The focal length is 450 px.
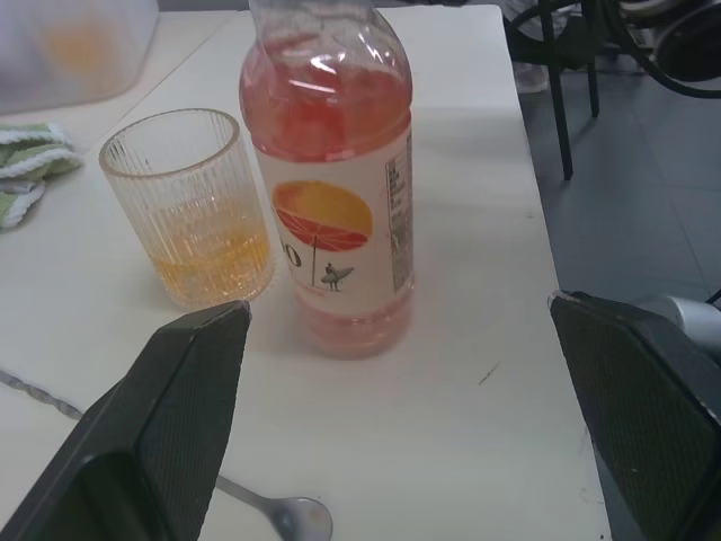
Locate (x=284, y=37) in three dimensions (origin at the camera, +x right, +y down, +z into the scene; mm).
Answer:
(-26, -76, 148)

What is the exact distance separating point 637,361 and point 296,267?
145mm

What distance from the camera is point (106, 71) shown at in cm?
44.9

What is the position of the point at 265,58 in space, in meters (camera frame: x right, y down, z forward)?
(-0.033, -0.071, 0.151)

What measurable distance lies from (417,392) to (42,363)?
20.4 cm

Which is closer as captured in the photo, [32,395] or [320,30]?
[320,30]

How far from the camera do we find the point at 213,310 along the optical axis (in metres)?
0.09

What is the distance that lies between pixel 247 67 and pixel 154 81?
16.78 inches

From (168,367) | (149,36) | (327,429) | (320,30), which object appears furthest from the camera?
(149,36)

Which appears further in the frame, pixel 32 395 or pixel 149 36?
pixel 149 36

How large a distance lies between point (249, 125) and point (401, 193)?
63 millimetres

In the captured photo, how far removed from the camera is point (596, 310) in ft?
0.27

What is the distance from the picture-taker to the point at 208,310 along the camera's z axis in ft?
0.30

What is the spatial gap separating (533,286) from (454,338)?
0.06 m

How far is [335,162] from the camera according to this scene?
157mm

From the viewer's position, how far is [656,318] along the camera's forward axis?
0.07m

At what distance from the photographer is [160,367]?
6.7 centimetres

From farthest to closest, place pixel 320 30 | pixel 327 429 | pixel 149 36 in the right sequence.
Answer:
pixel 149 36, pixel 327 429, pixel 320 30

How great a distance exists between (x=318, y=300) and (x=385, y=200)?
5.9cm

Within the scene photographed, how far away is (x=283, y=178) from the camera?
0.16m

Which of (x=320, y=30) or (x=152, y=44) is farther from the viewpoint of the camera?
(x=152, y=44)

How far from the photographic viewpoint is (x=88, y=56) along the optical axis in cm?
43.3

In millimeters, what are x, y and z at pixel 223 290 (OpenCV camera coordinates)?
(-76, 12, 247)
